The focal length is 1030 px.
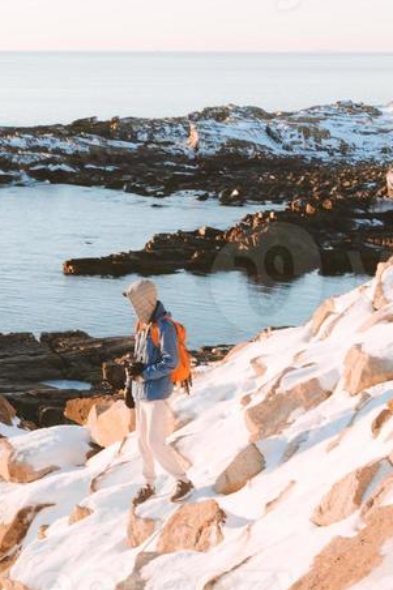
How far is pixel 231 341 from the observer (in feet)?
103

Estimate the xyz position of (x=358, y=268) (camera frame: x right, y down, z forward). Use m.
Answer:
(6.67, -1.11, 42.99)

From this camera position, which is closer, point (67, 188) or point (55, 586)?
point (55, 586)

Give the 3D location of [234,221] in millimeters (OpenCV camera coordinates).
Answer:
(1949, -3819, 53646)

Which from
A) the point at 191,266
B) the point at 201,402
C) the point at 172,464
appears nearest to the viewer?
the point at 172,464

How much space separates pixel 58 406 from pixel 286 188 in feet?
136

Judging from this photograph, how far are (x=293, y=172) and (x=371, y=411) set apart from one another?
63566 millimetres

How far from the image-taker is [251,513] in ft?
29.1

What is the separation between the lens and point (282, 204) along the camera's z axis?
59.6m

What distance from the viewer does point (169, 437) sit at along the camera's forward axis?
39.0ft

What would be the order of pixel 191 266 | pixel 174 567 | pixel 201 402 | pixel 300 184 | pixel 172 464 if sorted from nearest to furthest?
pixel 174 567 < pixel 172 464 < pixel 201 402 < pixel 191 266 < pixel 300 184

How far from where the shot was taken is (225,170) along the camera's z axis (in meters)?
72.7

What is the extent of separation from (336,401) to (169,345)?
188 centimetres

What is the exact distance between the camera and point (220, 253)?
4396 centimetres

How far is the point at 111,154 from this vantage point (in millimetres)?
76823

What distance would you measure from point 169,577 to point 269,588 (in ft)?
5.37

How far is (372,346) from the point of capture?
1099cm

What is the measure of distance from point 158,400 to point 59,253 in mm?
35965

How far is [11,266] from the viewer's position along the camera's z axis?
42800 millimetres

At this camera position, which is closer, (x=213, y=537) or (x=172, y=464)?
(x=213, y=537)

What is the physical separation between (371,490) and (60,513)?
4.84m

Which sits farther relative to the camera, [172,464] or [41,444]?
[41,444]

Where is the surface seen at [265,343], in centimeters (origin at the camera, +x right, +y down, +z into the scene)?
(99, 70, 1484)
